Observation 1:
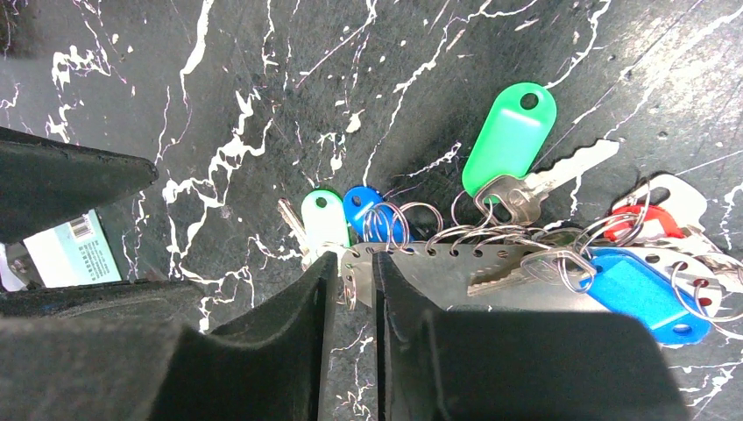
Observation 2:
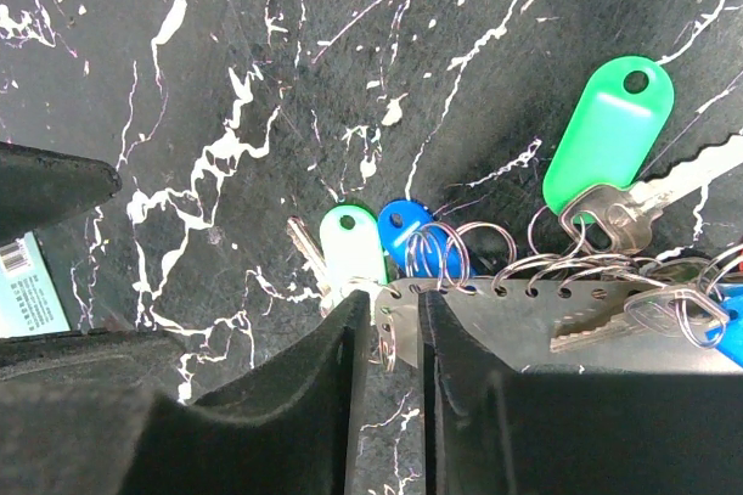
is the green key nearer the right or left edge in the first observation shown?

right

